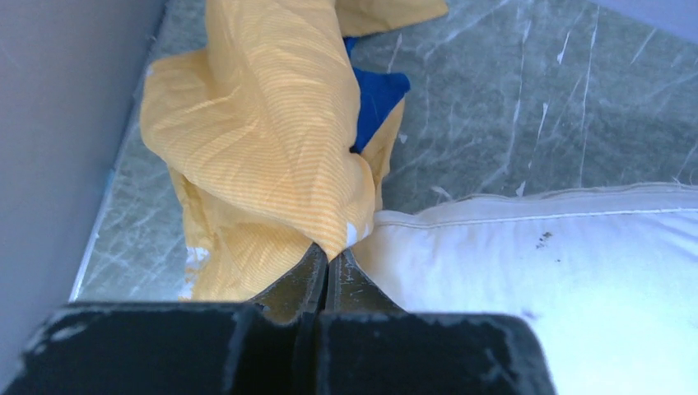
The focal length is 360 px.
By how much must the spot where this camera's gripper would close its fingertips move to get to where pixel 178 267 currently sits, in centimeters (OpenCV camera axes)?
(-20.4, 6.6, 28.7)

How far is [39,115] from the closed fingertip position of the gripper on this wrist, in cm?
34.3

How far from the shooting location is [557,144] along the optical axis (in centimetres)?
48.8

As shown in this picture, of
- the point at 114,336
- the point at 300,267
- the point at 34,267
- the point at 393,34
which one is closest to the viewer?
the point at 114,336

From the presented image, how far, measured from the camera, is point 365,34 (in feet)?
1.489

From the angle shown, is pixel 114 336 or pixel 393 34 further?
pixel 393 34

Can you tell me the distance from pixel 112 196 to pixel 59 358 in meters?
0.476

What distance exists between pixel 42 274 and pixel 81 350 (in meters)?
0.479

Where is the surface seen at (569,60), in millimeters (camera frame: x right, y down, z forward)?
(308, -194, 490)

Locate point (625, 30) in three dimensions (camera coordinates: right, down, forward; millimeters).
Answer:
(394, -240, 499)

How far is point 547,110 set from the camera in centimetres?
48.7

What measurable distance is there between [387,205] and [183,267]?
10.48 inches

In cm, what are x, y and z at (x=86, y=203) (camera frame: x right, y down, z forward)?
(-30.6, 0.5, 41.2)

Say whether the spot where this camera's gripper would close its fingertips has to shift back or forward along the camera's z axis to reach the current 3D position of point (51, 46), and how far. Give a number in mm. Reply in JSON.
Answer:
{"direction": "forward", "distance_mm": 167}

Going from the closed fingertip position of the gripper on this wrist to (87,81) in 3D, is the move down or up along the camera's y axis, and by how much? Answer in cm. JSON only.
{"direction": "up", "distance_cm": 14.2}

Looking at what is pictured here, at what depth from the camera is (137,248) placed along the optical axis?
43.1cm

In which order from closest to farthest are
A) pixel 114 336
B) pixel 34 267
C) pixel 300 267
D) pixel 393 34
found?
pixel 114 336 → pixel 300 267 → pixel 34 267 → pixel 393 34

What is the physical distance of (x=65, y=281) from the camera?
0.416 metres

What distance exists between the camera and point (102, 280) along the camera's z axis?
0.427 m

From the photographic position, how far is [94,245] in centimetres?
42.7

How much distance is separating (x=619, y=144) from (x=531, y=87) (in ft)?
0.505

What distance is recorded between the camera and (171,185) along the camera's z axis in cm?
43.6

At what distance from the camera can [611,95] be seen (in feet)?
1.630

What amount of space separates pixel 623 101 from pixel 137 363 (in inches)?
25.23

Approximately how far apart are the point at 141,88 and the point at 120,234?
183 millimetres

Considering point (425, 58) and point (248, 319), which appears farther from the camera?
point (425, 58)

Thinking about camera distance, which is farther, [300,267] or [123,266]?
[123,266]
